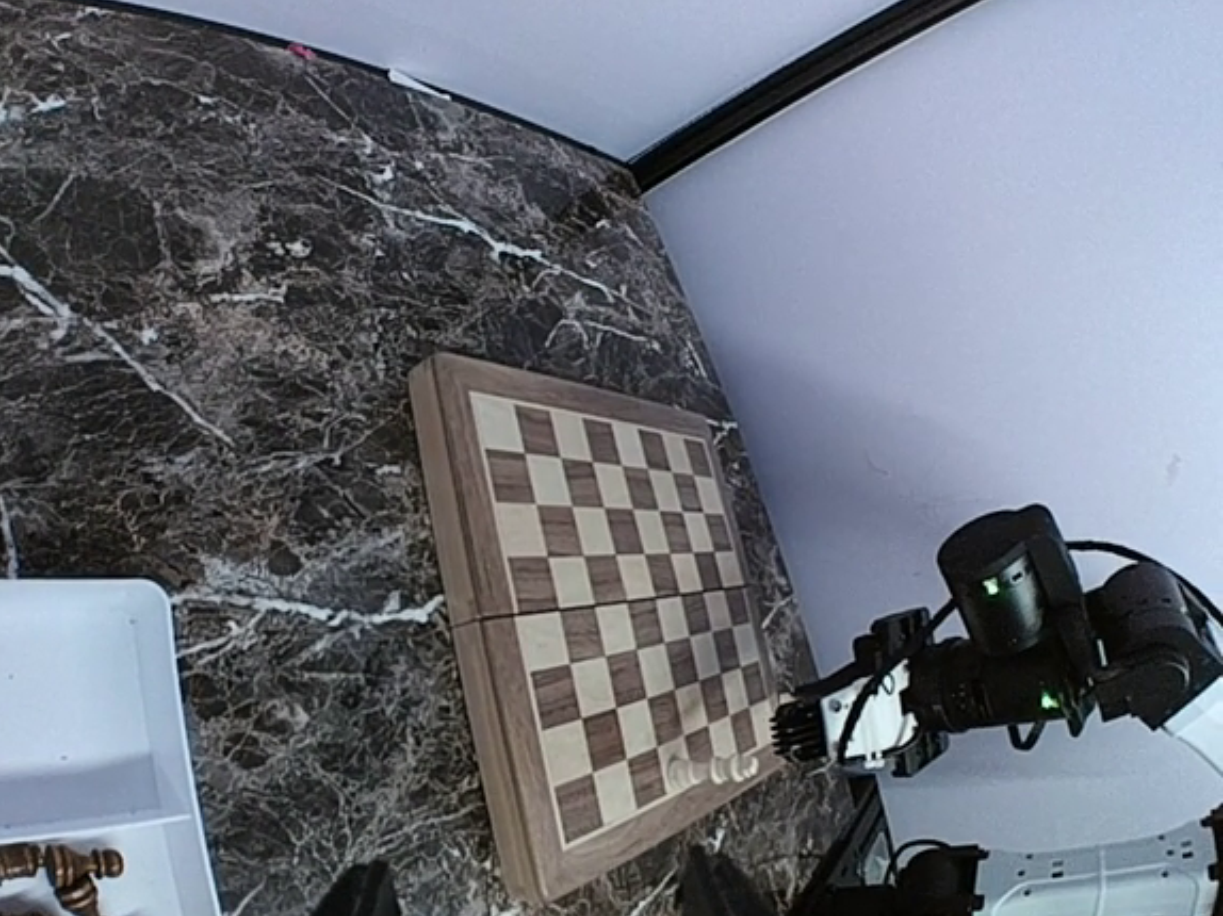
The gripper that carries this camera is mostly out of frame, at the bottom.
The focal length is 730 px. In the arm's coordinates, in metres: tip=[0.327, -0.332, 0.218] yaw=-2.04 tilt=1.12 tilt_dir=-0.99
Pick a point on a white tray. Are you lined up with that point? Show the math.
White tray: at (22, 699)
Going straight down, the gripper lands at: (135, 840)
Error right in the picture ≈ -0.049 m
Error up in the picture ≈ 0.042 m
Picture right, in the arm's axes = (cos(yaw), sin(yaw)) = (cos(-2.04), sin(-2.04)) = (-0.452, -0.892)
Picture up, in the arm's axes = (-sin(yaw), cos(yaw)) = (0.892, -0.452)
Move = error right * picture right + error up * picture up = -0.049 * (-0.452, -0.892) + 0.042 * (0.892, -0.452) = (0.060, 0.025) m
Target = tip + move = (0.327, -0.332) + (0.060, 0.025) = (0.387, -0.307) m
Length of the move = sqrt(0.060^2 + 0.025^2) = 0.065 m
Lined up (within 0.02 m)? 0.065 >= 0.02, so no
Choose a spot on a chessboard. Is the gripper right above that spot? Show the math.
Chessboard: at (599, 599)
Going straight down, the gripper lands at: (135, 840)
Error right in the picture ≈ 0.230 m
Error up in the picture ≈ 0.147 m
Picture right, in the arm's axes = (cos(yaw), sin(yaw)) = (cos(-2.04), sin(-2.04)) = (-0.452, -0.892)
Picture up, in the arm's axes = (-sin(yaw), cos(yaw)) = (0.892, -0.452)
Move = error right * picture right + error up * picture up = 0.230 * (-0.452, -0.892) + 0.147 * (0.892, -0.452) = (0.027, -0.272) m
Target = tip + move = (0.327, -0.332) + (0.027, -0.272) = (0.354, -0.604) m
Length of the move = sqrt(0.027^2 + (-0.272)^2) = 0.273 m
Lined up (within 0.02 m)? 0.273 >= 0.02, so no
